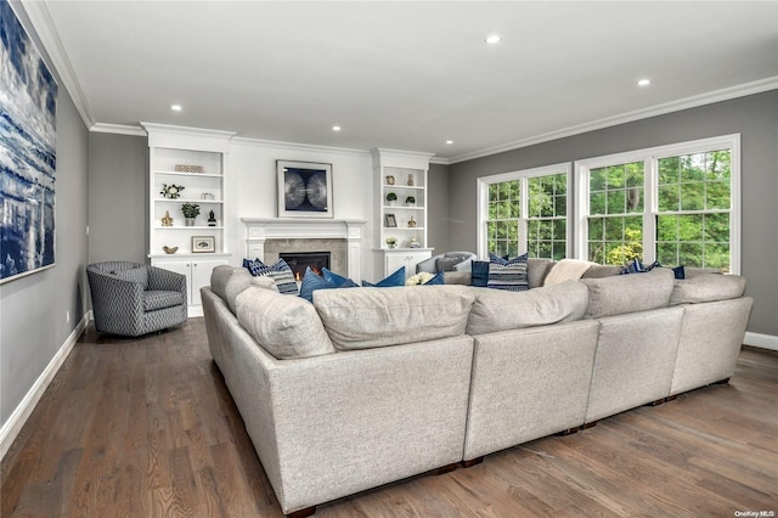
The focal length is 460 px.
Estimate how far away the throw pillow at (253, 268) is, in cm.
377.4
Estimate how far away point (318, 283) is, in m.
2.639
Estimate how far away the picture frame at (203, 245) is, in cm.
652.3
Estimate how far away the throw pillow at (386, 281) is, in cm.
259.4
